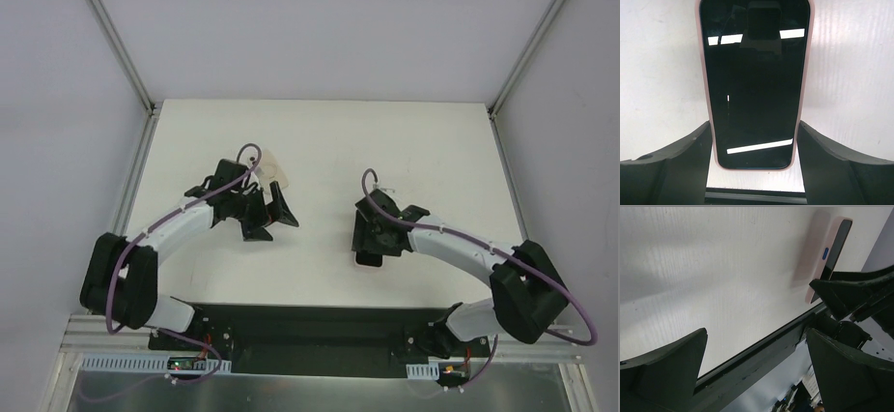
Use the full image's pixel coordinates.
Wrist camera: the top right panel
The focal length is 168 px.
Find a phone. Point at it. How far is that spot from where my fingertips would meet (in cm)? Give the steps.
Where the fingertips would meet: pixel (756, 124), depth ~ 14.9 cm
Phone: pixel (753, 85), depth ~ 11.9 cm
Ahead = object depth - fingertip depth = 11.9 - 14.9 = -3.0 cm
Right of the fingertips ~ -0.1 cm
Down from the fingertips ~ -3.1 cm
Distance = sqrt(ahead**2 + right**2 + down**2) = sqrt((-3.0)**2 + (-0.1)**2 + (-3.1)**2) = 4.3 cm
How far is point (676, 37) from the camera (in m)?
0.154
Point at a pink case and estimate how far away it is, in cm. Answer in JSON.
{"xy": [749, 169], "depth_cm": 15.4}
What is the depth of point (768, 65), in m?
0.114
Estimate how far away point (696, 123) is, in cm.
19.7
